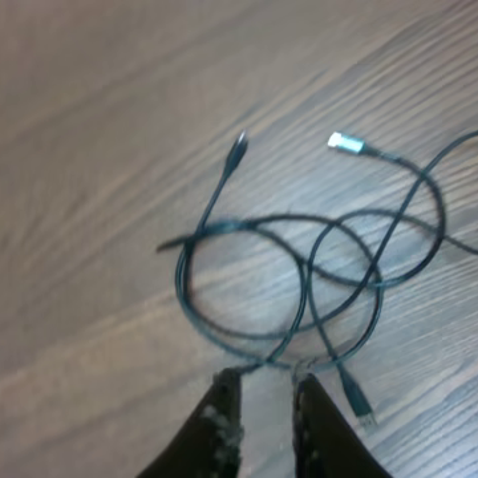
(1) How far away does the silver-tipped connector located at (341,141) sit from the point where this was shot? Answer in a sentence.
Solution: It's about 38.8 centimetres away.
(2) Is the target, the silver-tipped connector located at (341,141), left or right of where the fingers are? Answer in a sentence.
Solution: I'd say right.
